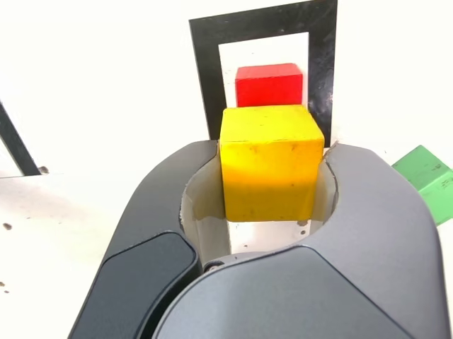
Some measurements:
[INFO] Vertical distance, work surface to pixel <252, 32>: 0 mm
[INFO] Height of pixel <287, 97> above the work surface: 41 mm
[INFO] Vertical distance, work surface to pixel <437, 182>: 40 mm
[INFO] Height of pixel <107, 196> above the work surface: 0 mm
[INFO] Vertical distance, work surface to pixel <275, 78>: 41 mm
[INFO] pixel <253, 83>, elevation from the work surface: 41 mm
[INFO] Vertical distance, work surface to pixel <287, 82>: 41 mm
